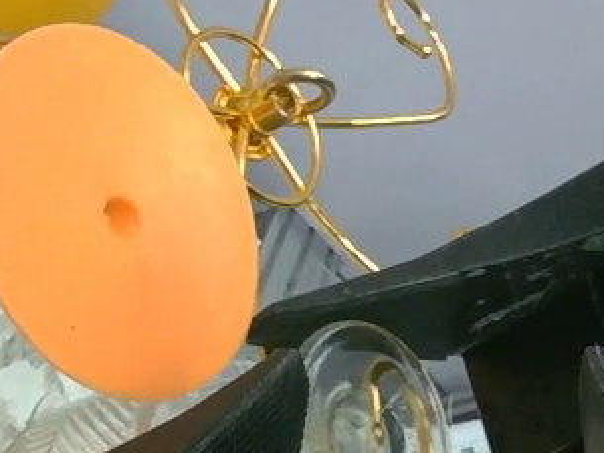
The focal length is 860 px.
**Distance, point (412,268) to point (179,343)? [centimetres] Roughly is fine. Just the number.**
6

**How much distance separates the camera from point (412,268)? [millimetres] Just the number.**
206

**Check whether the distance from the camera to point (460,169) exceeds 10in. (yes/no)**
yes

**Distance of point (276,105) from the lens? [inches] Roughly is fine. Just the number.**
11

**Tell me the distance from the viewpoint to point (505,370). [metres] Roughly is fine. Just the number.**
0.24

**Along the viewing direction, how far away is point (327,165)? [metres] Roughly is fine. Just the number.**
0.77

